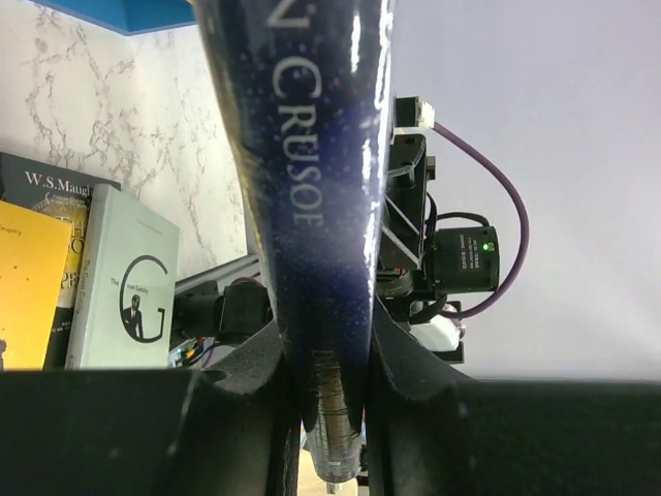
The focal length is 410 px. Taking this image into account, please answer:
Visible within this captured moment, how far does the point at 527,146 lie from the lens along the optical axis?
2.426ft

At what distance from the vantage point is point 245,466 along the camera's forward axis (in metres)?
0.06

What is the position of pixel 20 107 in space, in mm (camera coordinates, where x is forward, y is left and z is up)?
(374, 295, 132)

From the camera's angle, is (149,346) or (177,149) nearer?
(149,346)

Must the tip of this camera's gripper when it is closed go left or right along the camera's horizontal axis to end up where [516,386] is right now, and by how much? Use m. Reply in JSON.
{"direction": "right", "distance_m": 0.017}

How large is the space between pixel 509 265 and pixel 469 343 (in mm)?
180

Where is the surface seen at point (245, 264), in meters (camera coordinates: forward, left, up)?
(0.832, 0.187, -0.030)

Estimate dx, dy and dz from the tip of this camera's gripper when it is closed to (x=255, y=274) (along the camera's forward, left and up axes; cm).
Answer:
(72.8, 17.3, -3.6)

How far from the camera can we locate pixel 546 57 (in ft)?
2.32

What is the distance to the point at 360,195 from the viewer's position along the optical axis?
62mm

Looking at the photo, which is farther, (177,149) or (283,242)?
(177,149)

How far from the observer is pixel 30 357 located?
0.34m

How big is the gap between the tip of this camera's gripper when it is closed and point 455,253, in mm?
206

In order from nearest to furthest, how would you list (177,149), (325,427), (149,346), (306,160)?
(306,160) → (325,427) → (149,346) → (177,149)

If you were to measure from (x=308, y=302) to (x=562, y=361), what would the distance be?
0.87 m

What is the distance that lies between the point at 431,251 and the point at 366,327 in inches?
10.17

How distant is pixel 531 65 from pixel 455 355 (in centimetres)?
53.1

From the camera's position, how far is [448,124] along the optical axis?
2.503 feet

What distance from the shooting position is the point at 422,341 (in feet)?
1.71

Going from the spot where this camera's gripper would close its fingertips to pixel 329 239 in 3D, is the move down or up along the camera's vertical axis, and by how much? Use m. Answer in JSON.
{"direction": "up", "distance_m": 0.020}

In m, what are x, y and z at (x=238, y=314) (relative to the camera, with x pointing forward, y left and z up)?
(0.549, 0.133, -0.089)

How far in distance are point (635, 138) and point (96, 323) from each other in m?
0.86

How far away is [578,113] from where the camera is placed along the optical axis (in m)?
0.71

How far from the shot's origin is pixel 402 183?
0.26 metres

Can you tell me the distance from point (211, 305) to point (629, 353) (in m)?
0.77

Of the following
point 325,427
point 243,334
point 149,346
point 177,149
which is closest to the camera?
point 325,427
